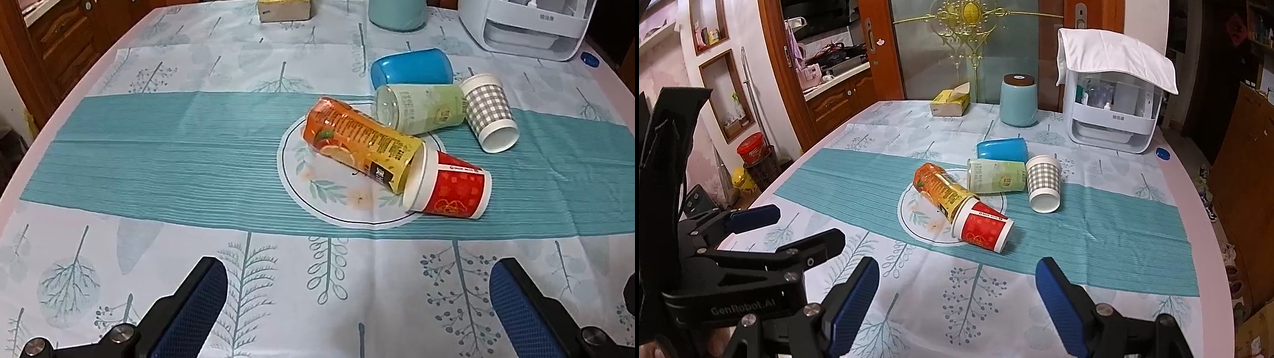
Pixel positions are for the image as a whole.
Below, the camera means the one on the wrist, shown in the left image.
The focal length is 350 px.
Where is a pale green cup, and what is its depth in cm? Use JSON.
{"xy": [422, 114], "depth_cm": 40.4}
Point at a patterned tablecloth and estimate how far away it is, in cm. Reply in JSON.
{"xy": [187, 174], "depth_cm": 38.3}
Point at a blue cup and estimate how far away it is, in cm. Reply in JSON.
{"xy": [413, 67], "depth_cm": 46.0}
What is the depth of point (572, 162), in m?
0.434
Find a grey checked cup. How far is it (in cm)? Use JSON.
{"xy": [490, 120], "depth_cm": 40.1}
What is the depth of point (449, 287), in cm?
31.2
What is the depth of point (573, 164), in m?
0.431
